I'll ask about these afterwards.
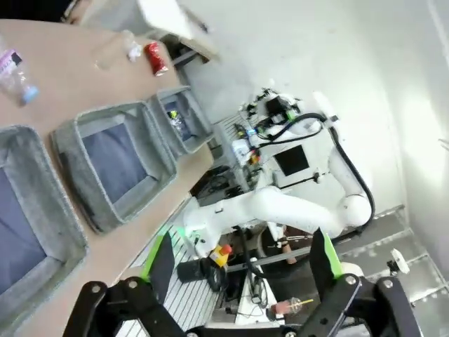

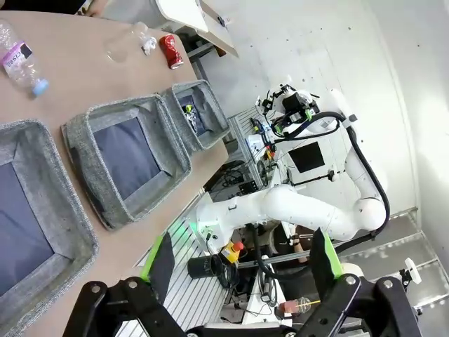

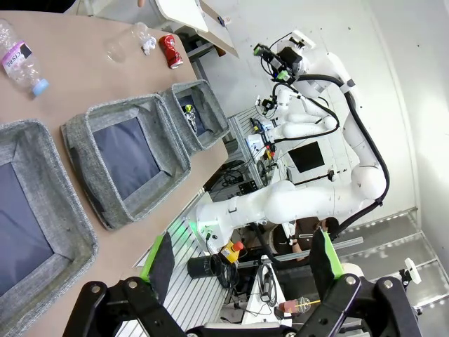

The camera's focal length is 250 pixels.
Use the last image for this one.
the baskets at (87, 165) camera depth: 40 cm.
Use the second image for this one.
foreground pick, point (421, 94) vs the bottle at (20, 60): The bottle at (20, 60).
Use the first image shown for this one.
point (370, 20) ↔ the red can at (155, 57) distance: 289 cm.
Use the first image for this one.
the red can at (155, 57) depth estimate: 84 cm.
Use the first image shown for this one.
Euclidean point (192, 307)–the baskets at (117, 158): 63 cm.
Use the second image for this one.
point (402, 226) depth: 305 cm.
